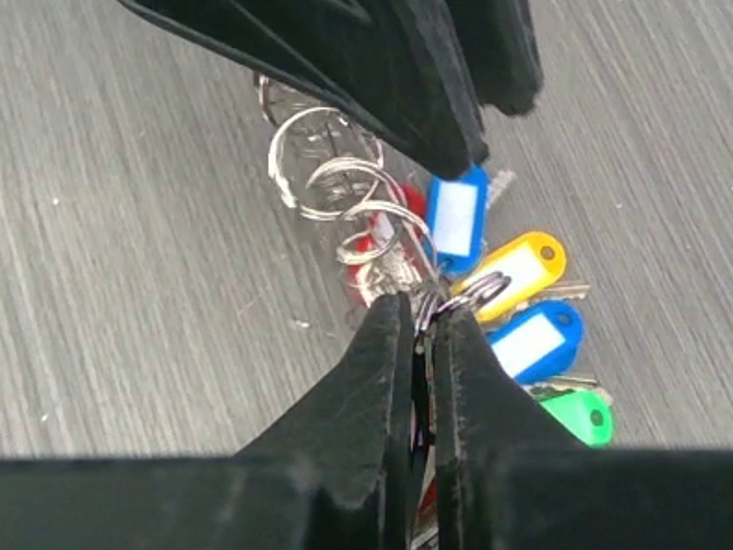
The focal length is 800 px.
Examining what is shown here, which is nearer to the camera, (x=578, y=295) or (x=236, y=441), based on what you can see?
(x=236, y=441)

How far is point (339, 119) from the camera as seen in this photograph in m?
0.307

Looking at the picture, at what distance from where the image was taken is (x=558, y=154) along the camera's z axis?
31.9cm

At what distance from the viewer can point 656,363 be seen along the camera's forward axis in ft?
0.995

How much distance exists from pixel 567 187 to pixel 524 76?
0.161 metres

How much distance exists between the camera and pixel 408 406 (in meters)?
0.099

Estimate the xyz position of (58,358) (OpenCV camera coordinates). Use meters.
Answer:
(-0.104, 0.028, 0.287)

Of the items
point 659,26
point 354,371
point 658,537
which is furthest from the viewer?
point 659,26

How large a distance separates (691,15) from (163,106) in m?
0.229

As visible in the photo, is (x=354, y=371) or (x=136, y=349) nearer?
(x=354, y=371)

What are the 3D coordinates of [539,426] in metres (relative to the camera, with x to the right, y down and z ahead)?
(0.019, 0.016, 0.086)

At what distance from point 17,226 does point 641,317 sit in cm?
23.4

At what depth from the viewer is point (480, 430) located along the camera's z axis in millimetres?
86

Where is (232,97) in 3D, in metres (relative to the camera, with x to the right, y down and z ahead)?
(-0.051, -0.069, 0.312)

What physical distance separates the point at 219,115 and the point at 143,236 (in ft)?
0.177

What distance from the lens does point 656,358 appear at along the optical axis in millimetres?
304

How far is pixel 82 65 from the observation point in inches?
12.22

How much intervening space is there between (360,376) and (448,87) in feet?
0.205

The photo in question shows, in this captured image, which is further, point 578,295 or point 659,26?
point 659,26

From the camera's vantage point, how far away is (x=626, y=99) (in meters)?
0.327

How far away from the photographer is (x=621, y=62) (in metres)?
0.330

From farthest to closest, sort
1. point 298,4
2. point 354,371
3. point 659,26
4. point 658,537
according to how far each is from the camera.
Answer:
1. point 659,26
2. point 298,4
3. point 354,371
4. point 658,537

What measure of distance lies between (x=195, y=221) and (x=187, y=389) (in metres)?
0.061
